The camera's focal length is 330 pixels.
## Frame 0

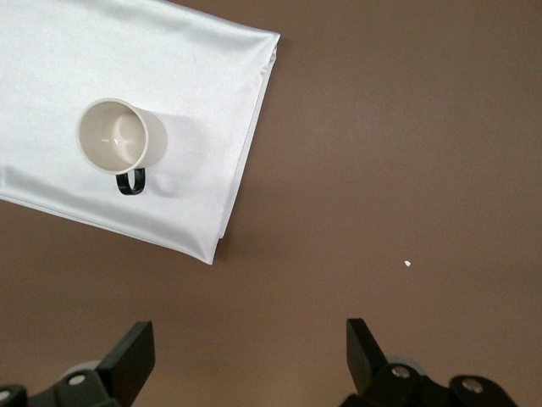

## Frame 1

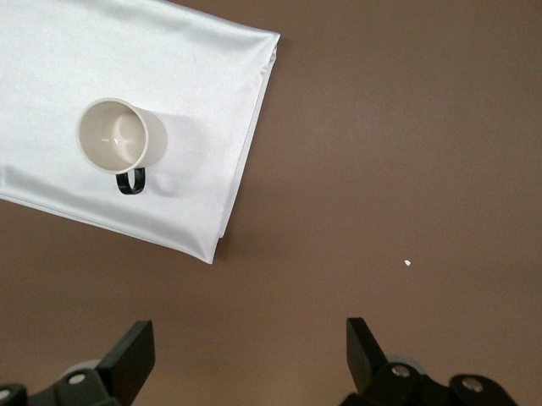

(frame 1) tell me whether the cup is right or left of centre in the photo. left
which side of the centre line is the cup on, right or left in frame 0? left
